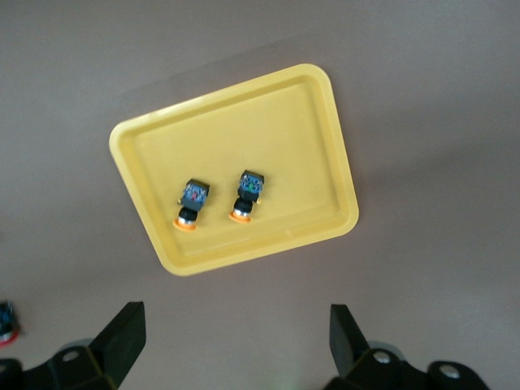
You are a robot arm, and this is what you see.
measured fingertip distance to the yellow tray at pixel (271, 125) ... 359 millimetres
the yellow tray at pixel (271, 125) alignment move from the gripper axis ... right 29 millimetres / up 130 millimetres
